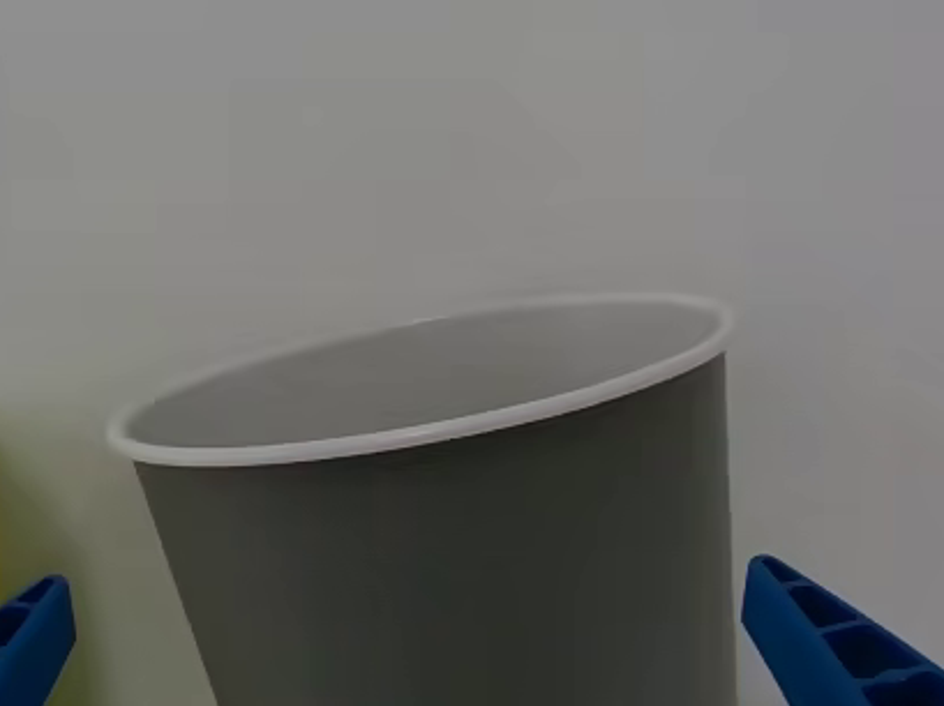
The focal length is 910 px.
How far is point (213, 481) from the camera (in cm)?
23.4
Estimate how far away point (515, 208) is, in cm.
40.5
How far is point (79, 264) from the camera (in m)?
0.42
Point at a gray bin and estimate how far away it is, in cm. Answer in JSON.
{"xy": [460, 651], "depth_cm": 23.4}
